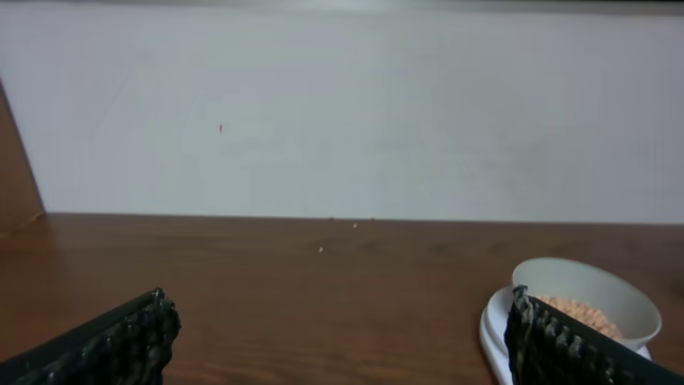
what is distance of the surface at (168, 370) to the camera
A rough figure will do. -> About 33 cm.
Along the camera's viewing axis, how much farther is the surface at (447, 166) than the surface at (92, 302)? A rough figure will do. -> About 19 cm.
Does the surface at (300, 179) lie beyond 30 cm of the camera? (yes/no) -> Yes.
